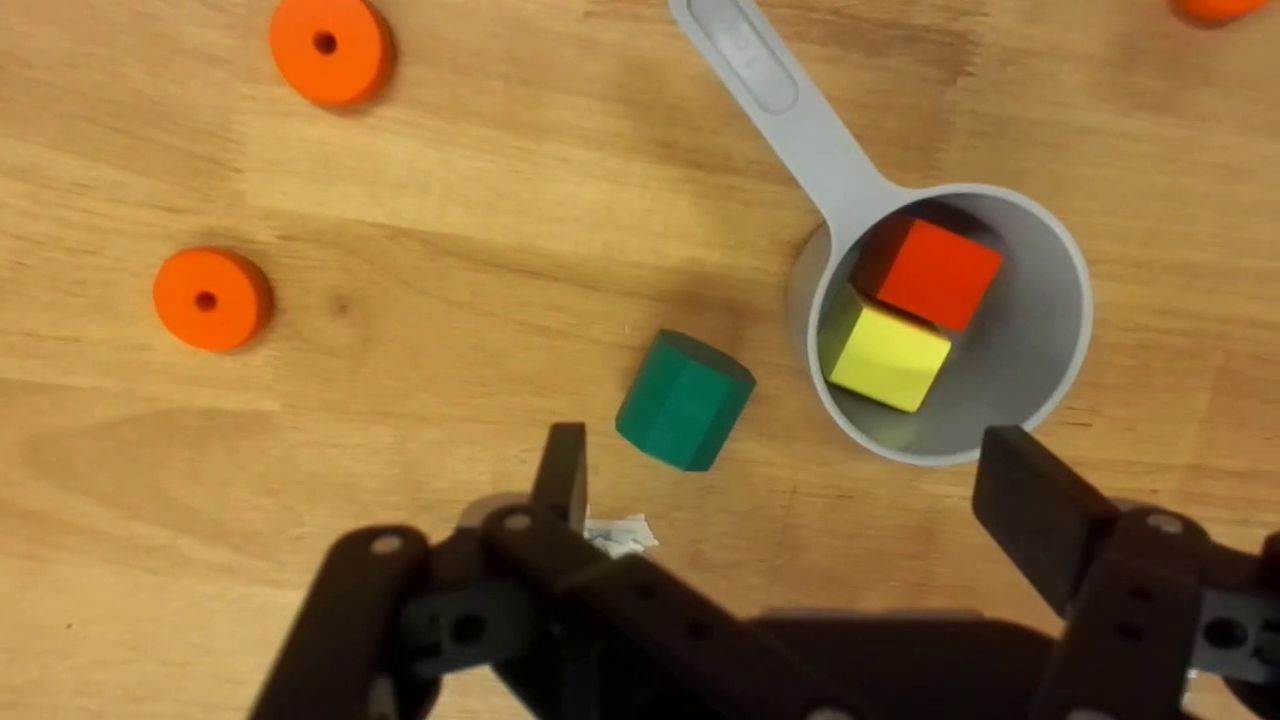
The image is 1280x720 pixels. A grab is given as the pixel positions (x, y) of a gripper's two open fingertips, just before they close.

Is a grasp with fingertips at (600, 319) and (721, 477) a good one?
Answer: Yes

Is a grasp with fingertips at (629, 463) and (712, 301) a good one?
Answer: Yes

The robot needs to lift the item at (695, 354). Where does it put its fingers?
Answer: [[606, 354], [749, 421]]

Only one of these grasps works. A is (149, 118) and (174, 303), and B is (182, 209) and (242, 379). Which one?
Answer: B

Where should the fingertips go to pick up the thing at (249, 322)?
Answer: [[178, 218], [257, 370]]

